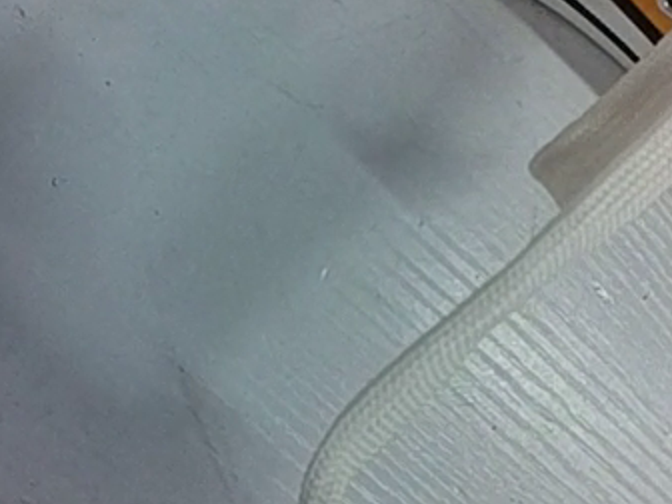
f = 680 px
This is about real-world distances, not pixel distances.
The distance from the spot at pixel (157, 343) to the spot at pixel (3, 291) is 1.5 inches.
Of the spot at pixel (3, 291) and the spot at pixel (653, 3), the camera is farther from the spot at pixel (3, 291).
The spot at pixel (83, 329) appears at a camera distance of 5.6 inches.
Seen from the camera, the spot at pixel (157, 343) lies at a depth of 5.6 inches.
